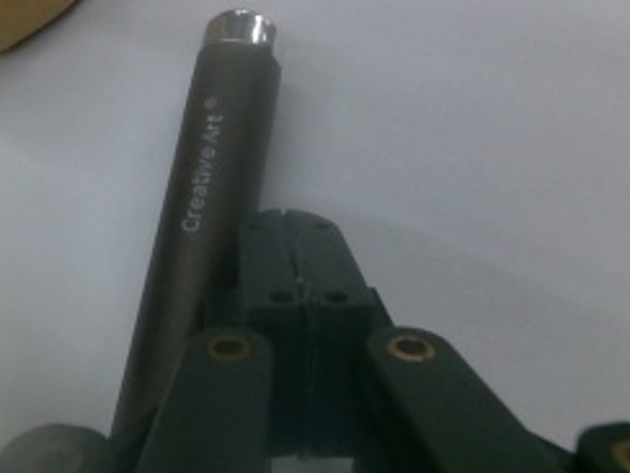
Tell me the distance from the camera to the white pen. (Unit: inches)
no white pen visible
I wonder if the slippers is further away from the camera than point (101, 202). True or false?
no slippers in this image
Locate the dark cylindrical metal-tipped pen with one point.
(205, 223)
